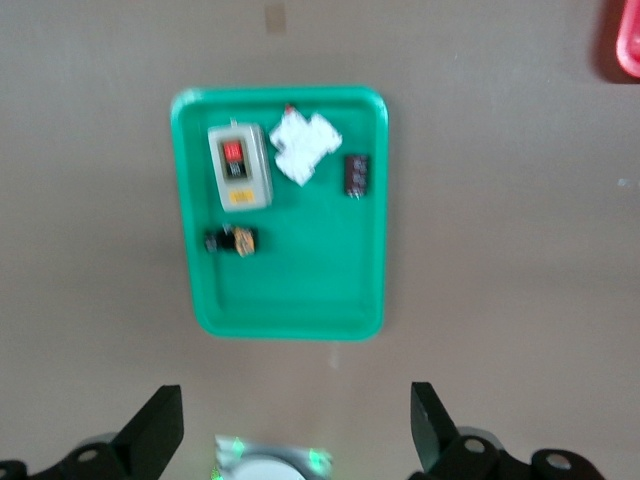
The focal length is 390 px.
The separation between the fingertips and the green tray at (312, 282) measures 38.5 centimeters.
